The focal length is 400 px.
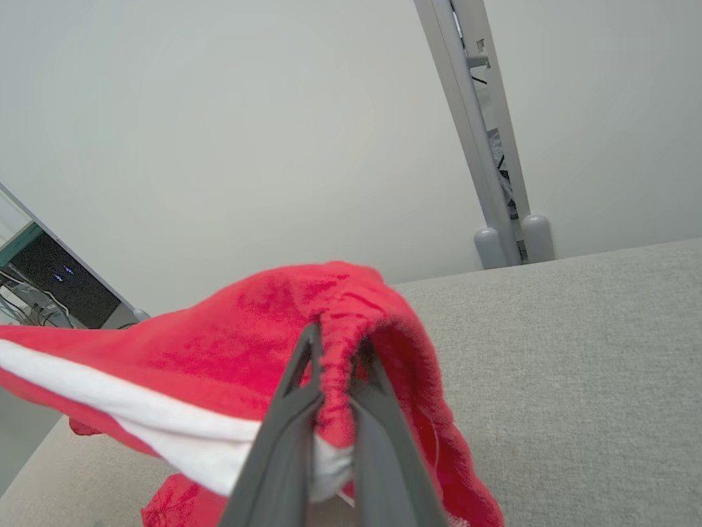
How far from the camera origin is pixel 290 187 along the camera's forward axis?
0.70 meters

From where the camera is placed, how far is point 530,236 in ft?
2.13

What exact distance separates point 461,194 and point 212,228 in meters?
0.49

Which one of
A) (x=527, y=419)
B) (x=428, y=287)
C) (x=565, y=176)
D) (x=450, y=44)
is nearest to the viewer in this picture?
(x=527, y=419)

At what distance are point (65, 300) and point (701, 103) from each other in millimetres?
1938

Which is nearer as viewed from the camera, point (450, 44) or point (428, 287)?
point (428, 287)

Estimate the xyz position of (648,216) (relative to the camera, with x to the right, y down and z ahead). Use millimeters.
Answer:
(422, -66, 585)

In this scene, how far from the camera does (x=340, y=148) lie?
633 mm

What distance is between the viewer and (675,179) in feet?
1.78

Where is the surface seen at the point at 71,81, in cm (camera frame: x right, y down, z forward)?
(-47.6, -31.1, 67.2)

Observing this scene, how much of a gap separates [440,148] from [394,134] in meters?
0.07

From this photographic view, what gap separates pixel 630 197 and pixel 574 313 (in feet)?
1.21

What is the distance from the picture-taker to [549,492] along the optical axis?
0.21m

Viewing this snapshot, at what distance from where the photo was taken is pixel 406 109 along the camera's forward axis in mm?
570

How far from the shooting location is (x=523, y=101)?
537mm

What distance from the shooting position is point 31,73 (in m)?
0.68

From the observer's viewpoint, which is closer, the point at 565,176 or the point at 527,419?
the point at 527,419

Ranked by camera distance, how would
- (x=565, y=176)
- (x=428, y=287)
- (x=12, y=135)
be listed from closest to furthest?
(x=428, y=287) → (x=565, y=176) → (x=12, y=135)

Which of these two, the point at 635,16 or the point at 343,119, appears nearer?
the point at 635,16

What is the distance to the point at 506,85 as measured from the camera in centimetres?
53.1

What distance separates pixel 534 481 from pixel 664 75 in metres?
0.49

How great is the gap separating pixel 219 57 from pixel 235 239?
1.123 feet

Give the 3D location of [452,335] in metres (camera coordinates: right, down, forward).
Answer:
(0.086, 0.062, 0.341)
